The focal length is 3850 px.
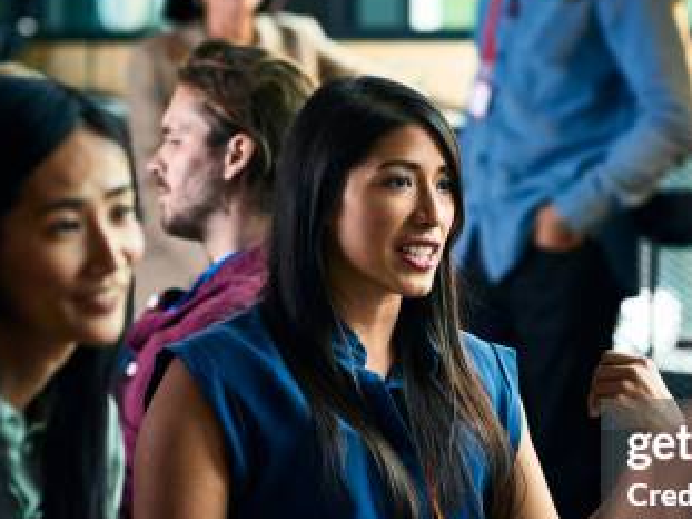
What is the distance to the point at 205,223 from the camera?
525cm

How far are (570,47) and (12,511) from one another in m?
5.32

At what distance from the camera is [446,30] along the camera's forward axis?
12558 millimetres

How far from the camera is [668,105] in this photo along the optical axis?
7.88m

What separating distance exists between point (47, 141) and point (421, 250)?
1.25 meters

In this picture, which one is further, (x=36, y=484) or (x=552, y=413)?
(x=552, y=413)

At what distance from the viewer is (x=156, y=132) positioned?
25.5 feet

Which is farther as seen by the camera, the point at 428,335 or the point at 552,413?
the point at 552,413

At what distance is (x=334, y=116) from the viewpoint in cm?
417

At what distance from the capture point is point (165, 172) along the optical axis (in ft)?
17.5

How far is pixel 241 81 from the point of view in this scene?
5.30 metres

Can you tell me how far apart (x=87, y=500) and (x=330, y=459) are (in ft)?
2.71

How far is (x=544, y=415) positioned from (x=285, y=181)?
3948 millimetres

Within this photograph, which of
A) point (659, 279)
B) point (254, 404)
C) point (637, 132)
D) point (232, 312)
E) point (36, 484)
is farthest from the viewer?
point (659, 279)

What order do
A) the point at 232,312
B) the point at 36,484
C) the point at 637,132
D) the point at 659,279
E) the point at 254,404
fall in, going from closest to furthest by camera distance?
1. the point at 36,484
2. the point at 254,404
3. the point at 232,312
4. the point at 637,132
5. the point at 659,279

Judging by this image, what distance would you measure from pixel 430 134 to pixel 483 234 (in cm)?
416

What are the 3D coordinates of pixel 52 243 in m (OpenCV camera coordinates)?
(-0.22, -0.01, 2.91)

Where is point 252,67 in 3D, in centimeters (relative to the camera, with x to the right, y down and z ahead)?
(-13, -27, 536)

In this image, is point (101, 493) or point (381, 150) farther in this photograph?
point (381, 150)

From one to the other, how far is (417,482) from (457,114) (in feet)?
24.8

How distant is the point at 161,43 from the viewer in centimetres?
796

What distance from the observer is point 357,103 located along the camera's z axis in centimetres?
417

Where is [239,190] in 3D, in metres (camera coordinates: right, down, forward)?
(-0.14, -0.09, 5.20)
